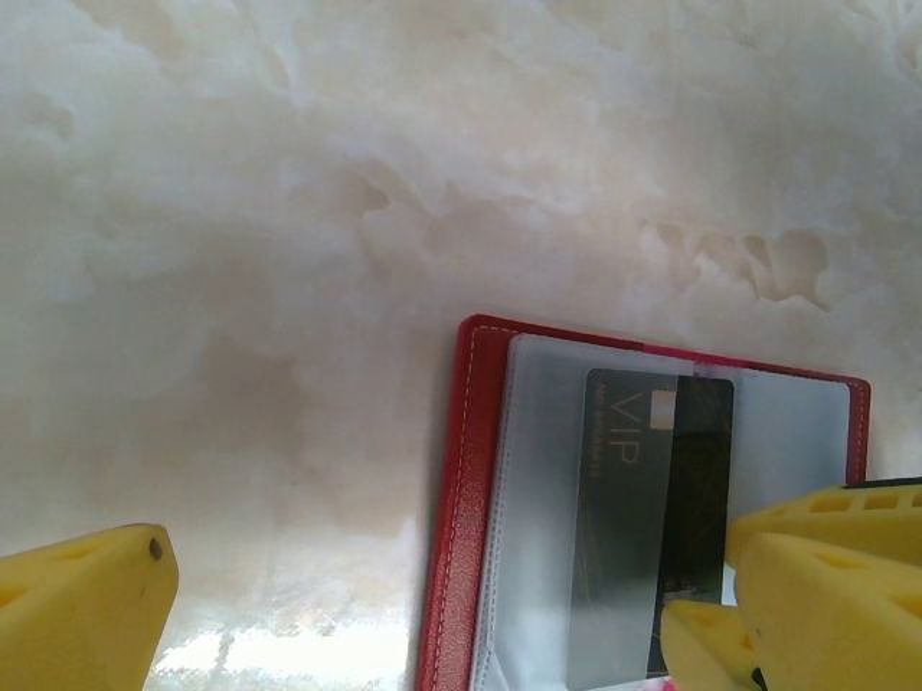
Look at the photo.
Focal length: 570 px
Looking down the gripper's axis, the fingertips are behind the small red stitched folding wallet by 6.3 centimeters.
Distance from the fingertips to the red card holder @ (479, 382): 6.2 centimeters.
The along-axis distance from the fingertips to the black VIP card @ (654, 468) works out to 6.3 centimeters.
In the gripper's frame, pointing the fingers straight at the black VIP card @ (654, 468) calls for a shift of 5.7 centimeters right and 3.0 centimeters down.
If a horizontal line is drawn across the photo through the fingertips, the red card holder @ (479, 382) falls above it.
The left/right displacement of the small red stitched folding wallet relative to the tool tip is 2.8 centimeters right.
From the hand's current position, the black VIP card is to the right.
